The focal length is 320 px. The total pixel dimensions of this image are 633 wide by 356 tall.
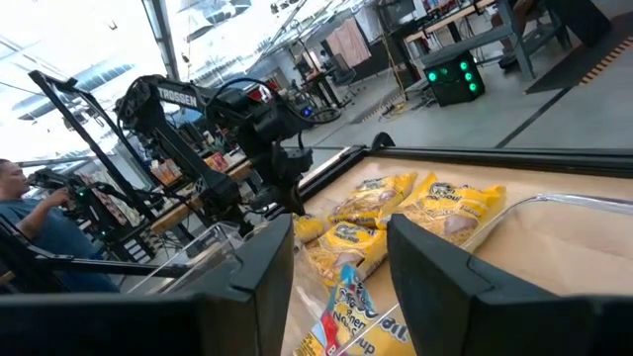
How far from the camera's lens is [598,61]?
2.492m

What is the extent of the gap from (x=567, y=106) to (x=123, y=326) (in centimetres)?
282.5

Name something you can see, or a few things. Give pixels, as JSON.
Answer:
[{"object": "person", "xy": [29, 214]}]

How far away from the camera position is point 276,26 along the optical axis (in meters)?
4.923

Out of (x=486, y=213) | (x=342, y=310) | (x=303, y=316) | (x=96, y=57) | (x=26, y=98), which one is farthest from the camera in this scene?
(x=96, y=57)

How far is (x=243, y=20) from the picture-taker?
190.10 inches

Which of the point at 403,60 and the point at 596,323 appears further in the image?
the point at 403,60

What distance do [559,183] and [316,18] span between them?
521.3cm

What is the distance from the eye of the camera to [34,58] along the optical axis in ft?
12.527

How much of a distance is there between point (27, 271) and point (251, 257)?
2.593 ft

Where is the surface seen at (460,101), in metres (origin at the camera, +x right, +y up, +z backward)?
(1.584, 0.850, -3.503)

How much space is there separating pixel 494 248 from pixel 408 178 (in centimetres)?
21.6

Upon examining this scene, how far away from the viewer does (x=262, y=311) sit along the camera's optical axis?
6.4cm

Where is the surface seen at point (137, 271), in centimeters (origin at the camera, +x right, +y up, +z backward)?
(-38.3, -19.9, -68.8)

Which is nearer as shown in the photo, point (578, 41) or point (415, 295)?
point (415, 295)

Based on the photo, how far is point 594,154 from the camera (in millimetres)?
353

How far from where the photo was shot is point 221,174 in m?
0.730

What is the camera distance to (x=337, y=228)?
19.81 inches
